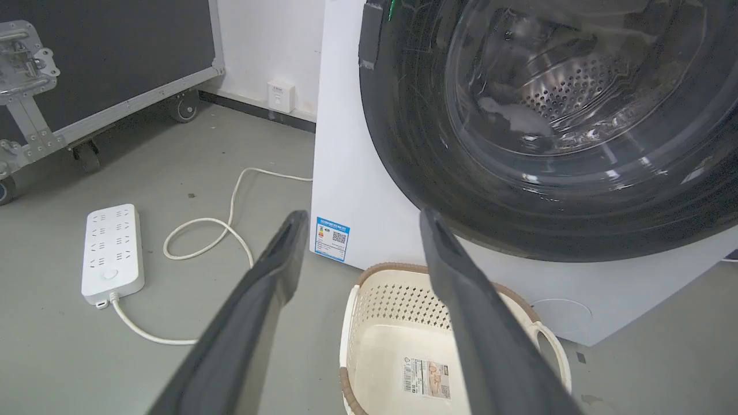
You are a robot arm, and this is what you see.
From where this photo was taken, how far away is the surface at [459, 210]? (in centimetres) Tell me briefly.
Depth: 39.6 cm.
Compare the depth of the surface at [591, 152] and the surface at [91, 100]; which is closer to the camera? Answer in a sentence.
It looks like the surface at [591, 152] is nearer.
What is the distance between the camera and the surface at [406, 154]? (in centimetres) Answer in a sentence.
The surface at [406, 154] sits about 37.4 cm away.
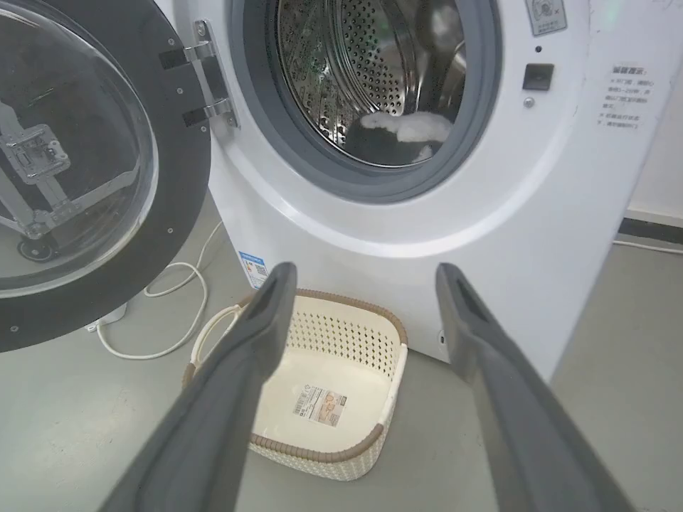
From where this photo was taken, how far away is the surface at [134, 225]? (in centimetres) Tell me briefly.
Depth: 44.1 cm.
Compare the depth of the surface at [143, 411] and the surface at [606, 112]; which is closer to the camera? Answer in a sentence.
It looks like the surface at [606, 112] is nearer.
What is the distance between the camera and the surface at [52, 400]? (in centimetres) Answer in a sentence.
The surface at [52, 400] sits about 69.0 cm away.
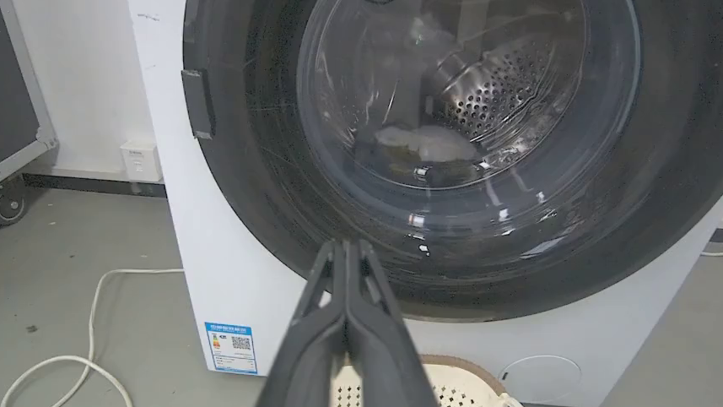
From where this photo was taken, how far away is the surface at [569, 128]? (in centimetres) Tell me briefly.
Depth: 43.1 cm.
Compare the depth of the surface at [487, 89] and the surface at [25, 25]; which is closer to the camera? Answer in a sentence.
It looks like the surface at [487, 89] is nearer.
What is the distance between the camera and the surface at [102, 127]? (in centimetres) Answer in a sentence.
The surface at [102, 127] sits about 105.9 cm away.
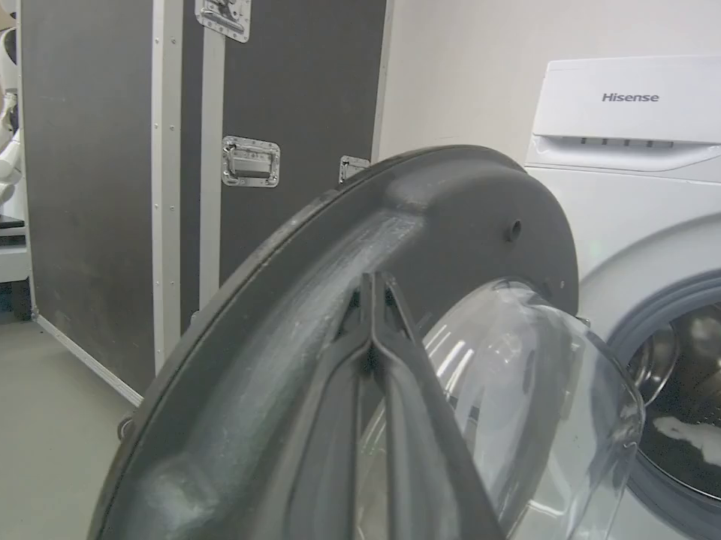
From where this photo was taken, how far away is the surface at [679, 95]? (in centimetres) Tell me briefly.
Depth: 35.5 cm.
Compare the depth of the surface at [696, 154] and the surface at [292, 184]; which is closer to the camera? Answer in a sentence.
It looks like the surface at [696, 154] is nearer.
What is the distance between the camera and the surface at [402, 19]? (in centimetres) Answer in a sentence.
The surface at [402, 19] sits about 107.1 cm away.
